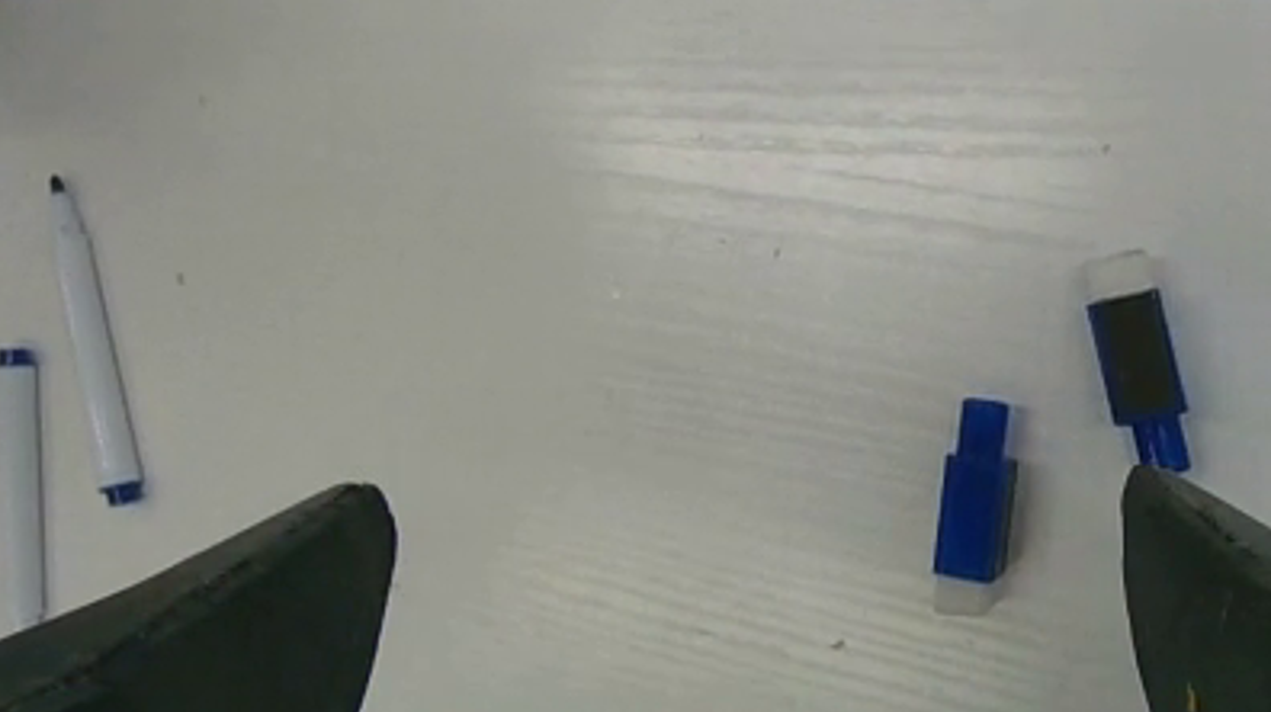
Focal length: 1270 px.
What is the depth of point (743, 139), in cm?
26.2
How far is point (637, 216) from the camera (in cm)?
27.1
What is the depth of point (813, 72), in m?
0.256
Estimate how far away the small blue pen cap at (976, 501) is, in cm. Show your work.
True size ≈ 3.3 cm
Opposite edges: (967, 578), (989, 400)
Size in pixels = √((989 - 967)² + (578 - 400)²) = 179 px
Distance from the camera = focal length × true size / size in pixels = 1270 × 3.3 / 179 = 23.4 cm
